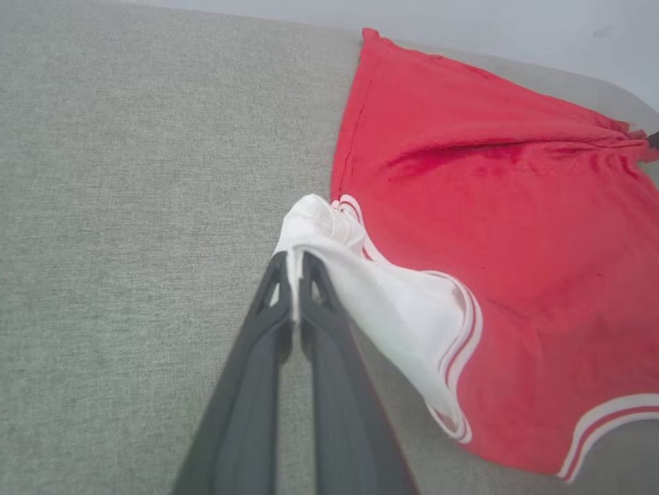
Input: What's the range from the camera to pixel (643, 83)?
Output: Around 83.8cm.
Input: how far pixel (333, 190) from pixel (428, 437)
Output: Around 14.9cm.
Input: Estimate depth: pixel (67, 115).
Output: Around 20.4cm.
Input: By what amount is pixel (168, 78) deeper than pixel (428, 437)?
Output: Around 7.4cm.
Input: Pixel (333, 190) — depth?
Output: Around 22.2cm.
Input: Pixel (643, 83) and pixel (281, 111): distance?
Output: Around 106.2cm.
